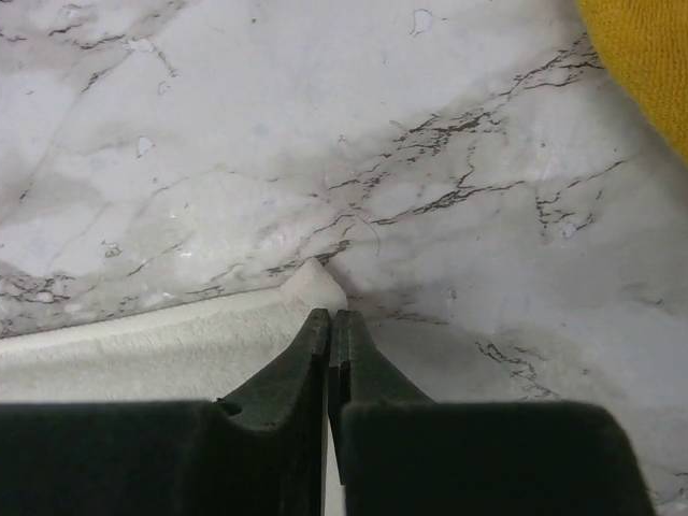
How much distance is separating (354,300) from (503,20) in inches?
3.83

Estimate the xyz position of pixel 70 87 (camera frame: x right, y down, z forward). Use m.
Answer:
(-0.098, -0.061, 0.170)

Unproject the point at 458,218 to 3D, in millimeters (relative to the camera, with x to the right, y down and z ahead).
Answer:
(36, -12, 146)

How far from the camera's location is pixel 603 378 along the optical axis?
143 mm

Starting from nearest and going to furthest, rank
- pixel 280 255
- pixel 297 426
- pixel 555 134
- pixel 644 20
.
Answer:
pixel 297 426, pixel 644 20, pixel 555 134, pixel 280 255

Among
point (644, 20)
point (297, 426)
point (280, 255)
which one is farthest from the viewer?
point (280, 255)

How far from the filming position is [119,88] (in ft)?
0.543

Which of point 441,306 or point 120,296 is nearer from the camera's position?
point 441,306

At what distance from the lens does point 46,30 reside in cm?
16.9

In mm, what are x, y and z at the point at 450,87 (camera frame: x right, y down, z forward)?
(33, -52, 141)

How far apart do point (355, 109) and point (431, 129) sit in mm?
25

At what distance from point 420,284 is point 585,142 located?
0.065 metres

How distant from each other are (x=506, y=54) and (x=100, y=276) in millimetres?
161

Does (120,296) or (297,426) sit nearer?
(297,426)

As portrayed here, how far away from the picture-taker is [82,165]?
17.3 centimetres

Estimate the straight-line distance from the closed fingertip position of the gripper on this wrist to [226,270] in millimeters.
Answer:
45

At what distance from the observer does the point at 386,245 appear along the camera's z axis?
0.500 ft

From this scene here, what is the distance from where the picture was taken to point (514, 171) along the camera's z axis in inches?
5.54

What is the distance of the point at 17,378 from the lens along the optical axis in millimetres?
193

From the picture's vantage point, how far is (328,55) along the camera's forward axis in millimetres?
148

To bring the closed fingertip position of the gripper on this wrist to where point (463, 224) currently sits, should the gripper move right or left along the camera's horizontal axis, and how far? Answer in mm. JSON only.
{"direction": "right", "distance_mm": 40}

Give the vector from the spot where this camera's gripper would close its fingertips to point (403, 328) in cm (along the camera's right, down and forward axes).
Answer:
(2.2, 0.4, 0.6)

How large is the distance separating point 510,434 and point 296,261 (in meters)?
0.131

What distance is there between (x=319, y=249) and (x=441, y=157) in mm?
50

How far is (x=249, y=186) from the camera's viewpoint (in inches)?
6.29

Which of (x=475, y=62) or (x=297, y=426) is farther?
(x=475, y=62)

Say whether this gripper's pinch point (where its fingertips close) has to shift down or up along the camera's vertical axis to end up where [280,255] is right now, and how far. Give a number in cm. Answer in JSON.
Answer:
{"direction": "up", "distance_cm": 2.0}
